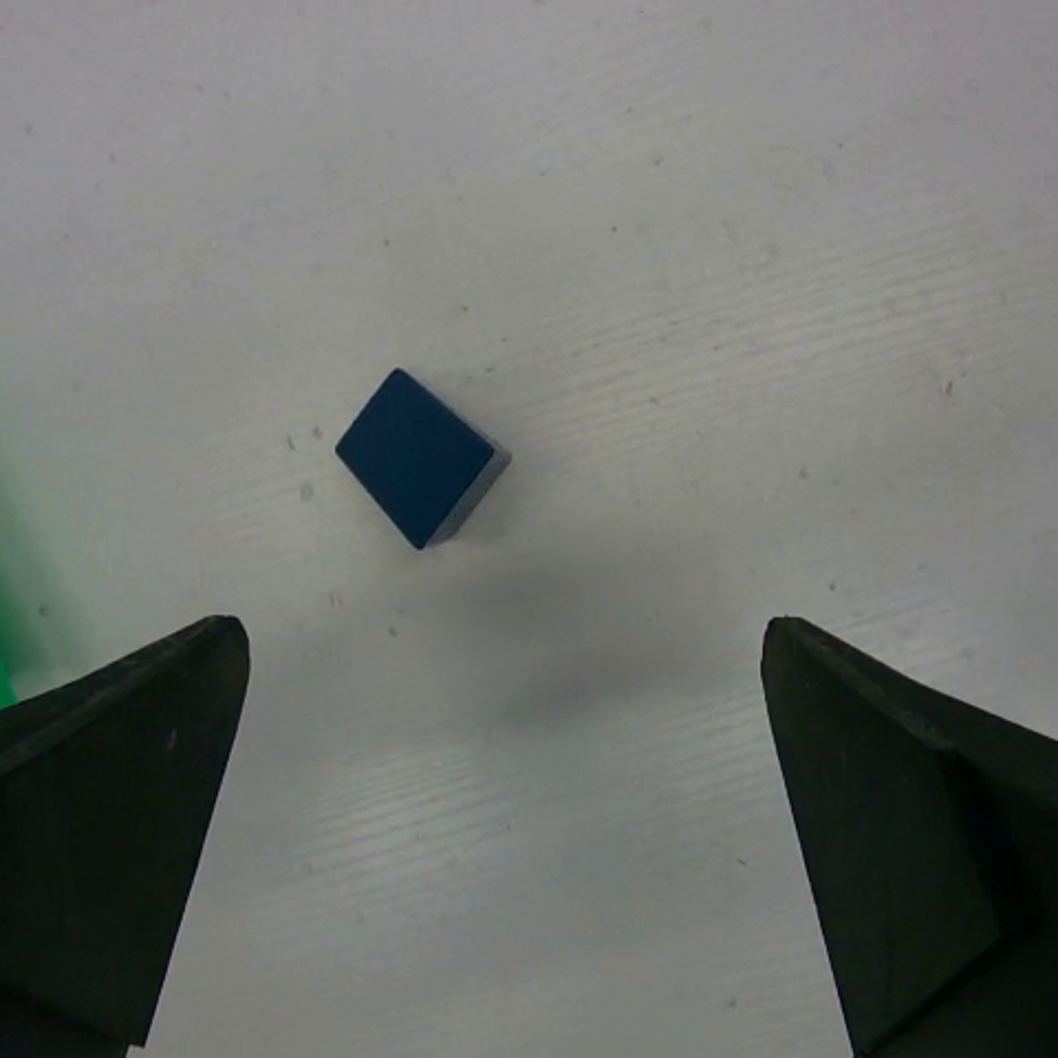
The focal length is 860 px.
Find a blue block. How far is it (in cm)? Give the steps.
Pixel: (413, 452)
Endpoints: (381, 505), (454, 414)
Span in pixels = sqrt((454 - 381)^2 + (505 - 414)^2) = 117 px
True span ≈ 2.9 cm
Depth = focal length * true span / span in pixels = 860 * 2.9 / 117 = 21.3 cm
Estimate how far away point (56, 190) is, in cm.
24.0
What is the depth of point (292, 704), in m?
0.242
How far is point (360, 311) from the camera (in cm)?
23.6
